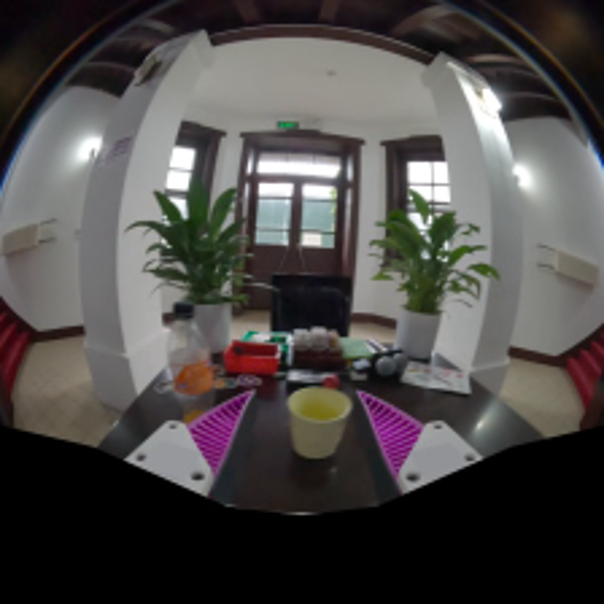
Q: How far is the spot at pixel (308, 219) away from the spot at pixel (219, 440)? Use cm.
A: 392.3cm
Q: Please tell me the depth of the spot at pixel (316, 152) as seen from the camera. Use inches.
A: 139.0in
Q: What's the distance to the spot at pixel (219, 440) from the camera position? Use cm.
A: 8.7cm
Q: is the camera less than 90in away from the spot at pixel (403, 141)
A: No
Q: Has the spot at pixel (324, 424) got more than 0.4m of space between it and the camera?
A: No
